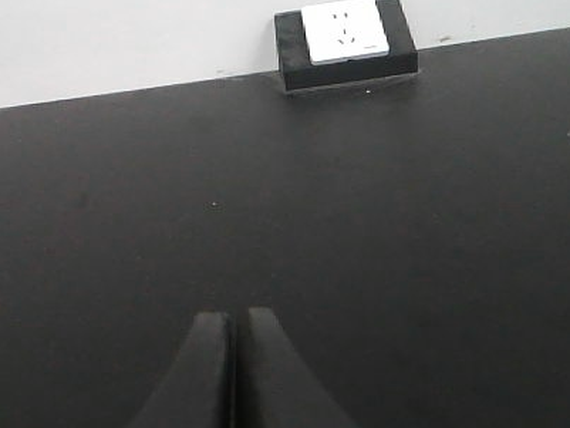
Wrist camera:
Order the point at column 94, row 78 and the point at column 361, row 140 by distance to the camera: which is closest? The point at column 361, row 140.
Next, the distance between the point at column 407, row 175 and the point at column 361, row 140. 8.7 cm.
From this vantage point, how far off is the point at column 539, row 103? 66.0 cm.
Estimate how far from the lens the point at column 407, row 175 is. 55.6 cm.
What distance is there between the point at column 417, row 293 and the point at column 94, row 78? 56.2 cm.
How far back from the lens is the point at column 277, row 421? 8.2 cm.
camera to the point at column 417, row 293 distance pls 41.9 cm.
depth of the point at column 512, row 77 72.7 cm.
